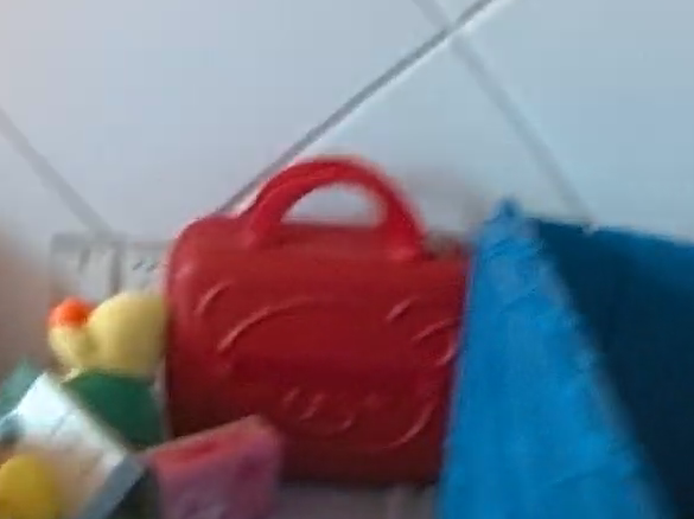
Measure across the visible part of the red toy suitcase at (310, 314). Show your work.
Actual size ≈ 28.9 cm
Edge pixels: (290, 476), (330, 156)
Size in pixels = √((330 − 290)² + (476 − 156)²) = 322 px
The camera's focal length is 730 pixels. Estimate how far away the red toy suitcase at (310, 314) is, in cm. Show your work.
Depth = focal length × actual size ÷ size in pixels = 730 × 28.9 ÷ 322 = 65.5 cm
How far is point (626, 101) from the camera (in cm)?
66.1
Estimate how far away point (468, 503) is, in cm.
40.4
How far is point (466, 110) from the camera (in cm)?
68.8
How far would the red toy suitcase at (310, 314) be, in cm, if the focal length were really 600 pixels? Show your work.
Depth = focal length × actual size ÷ size in pixels = 600 × 28.9 ÷ 322 = 53.9 cm
